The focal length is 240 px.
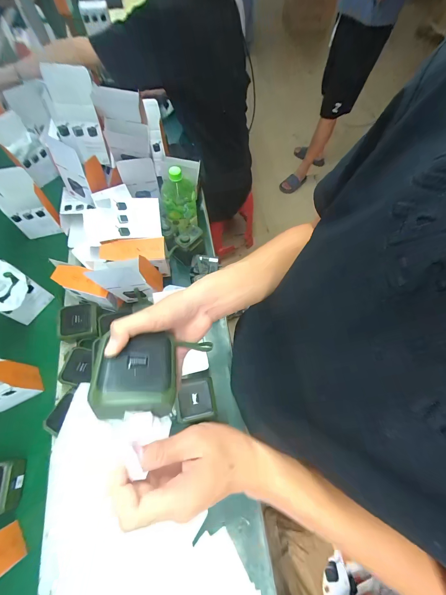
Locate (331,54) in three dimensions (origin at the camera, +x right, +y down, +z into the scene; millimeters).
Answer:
(616, -1378, 1386)

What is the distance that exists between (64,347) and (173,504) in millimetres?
566

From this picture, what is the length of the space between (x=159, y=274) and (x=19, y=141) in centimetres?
60.8

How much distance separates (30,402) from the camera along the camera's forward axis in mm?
600

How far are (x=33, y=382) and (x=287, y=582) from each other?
43.78 inches

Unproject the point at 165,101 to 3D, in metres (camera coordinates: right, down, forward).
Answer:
(-0.235, -0.804, 1.003)

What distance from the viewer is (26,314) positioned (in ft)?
2.030

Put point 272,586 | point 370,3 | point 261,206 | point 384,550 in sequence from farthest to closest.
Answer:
point 261,206 > point 370,3 > point 272,586 > point 384,550

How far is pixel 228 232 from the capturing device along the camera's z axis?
58.94 inches

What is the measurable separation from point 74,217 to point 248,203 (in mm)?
1010

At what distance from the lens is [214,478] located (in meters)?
0.213

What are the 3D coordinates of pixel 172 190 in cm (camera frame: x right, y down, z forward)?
(-14.6, -30.8, 70.4)

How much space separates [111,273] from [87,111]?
41.5 centimetres

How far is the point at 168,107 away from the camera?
40.66 inches

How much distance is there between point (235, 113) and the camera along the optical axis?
41.75 inches

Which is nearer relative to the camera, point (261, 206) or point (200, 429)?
point (200, 429)

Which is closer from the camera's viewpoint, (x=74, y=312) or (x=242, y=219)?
(x=74, y=312)

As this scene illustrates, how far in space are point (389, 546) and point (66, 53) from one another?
4.387 feet

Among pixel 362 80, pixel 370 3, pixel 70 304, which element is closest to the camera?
pixel 70 304

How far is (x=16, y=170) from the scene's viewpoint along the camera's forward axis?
0.625 metres

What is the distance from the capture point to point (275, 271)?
336mm

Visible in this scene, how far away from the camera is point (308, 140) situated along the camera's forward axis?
2402 mm

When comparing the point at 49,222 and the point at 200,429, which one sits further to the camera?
the point at 49,222
